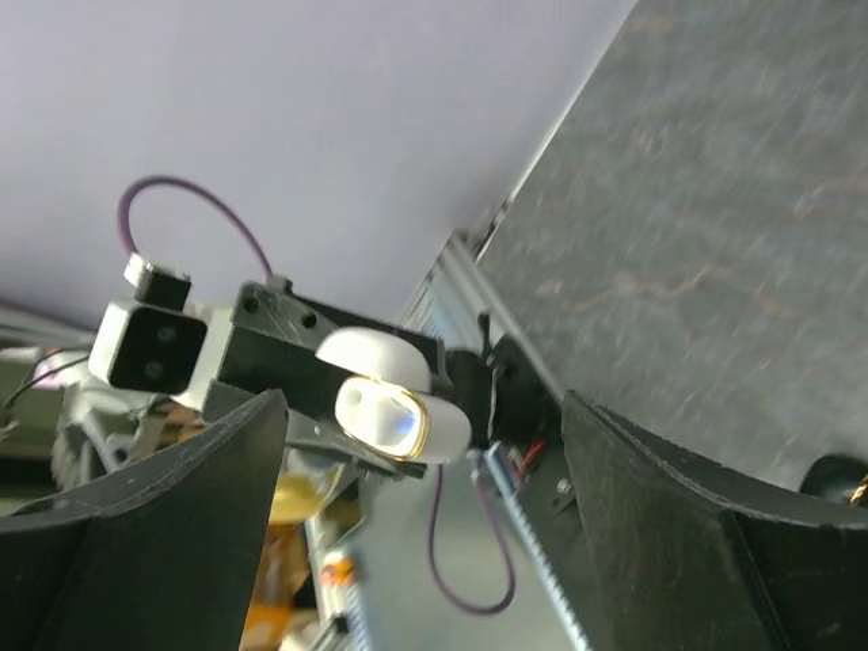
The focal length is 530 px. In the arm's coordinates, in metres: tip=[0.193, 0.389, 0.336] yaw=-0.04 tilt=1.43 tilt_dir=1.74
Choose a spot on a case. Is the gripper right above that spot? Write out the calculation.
Case: pixel (396, 411)
Going straight down, the gripper lands at: (843, 489)
Gap right in the image ≈ -0.029 m
Gap up in the image ≈ 0.006 m
Image right, in the arm's axes = (cos(yaw), sin(yaw)) = (cos(-0.04), sin(-0.04)) = (0.999, -0.040)
Image up, in the arm's axes = (-sin(yaw), cos(yaw)) = (0.040, 0.999)
Move = gap right · image right + gap up · image up = -0.029 · (0.999, -0.040) + 0.006 · (0.040, 0.999) = (-0.029, 0.007) m
New position = tip + move = (0.193, 0.389) + (-0.029, 0.007) = (0.164, 0.396) m
Length of the move = √((-0.029)² + 0.007²) = 0.030 m
Lined up (within 0.02 m)? 0.030 ≥ 0.02, so no
